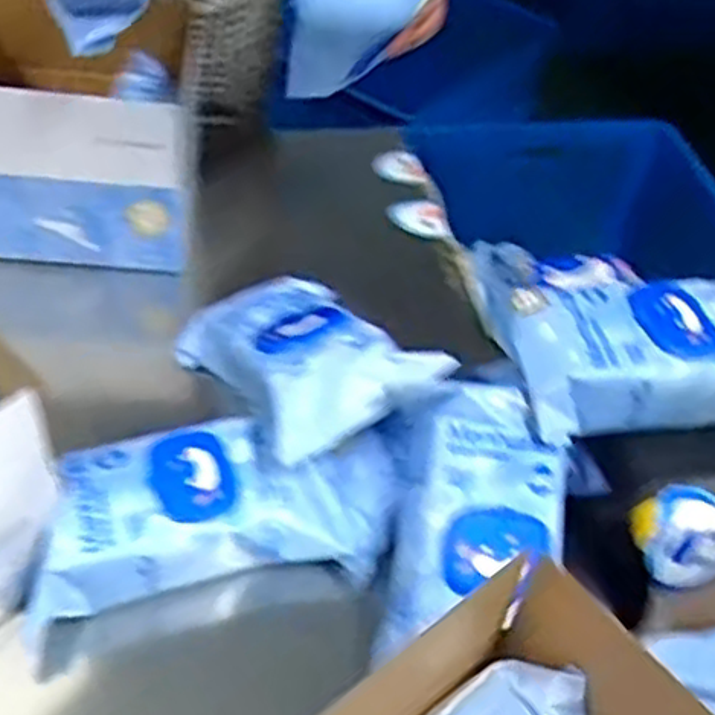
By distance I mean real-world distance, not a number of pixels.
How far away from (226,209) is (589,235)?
932 millimetres

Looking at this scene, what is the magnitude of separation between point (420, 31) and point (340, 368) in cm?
31.0

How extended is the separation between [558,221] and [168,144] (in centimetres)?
119.1

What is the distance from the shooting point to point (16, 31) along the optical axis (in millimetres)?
948

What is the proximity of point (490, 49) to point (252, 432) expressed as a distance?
4.140 feet

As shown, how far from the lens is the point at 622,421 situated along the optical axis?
2.362 feet

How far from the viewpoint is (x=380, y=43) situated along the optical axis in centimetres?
78.6

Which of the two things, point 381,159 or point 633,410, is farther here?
point 381,159

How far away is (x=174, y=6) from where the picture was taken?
901mm

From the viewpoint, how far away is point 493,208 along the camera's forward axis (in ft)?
6.541

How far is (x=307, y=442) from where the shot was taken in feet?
2.303

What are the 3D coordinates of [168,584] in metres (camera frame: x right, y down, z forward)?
(-0.143, 0.172, 0.714)

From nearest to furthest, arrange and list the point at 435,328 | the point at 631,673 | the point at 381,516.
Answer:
1. the point at 631,673
2. the point at 381,516
3. the point at 435,328

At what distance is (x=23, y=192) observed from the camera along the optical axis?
881mm

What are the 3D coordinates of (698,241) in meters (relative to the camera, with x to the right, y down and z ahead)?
(0.584, -0.199, 1.597)

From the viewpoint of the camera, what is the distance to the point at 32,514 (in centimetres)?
66.1

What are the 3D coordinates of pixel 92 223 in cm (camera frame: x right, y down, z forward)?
(-25.8, -13.1, 89.4)

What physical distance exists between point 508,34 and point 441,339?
3.054 feet

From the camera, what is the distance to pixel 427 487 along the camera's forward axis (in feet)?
2.205

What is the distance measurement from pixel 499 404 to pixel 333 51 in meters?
0.370

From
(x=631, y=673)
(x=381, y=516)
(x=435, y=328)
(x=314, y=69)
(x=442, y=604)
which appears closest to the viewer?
(x=631, y=673)

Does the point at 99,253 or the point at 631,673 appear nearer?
the point at 631,673

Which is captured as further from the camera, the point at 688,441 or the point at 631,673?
the point at 688,441
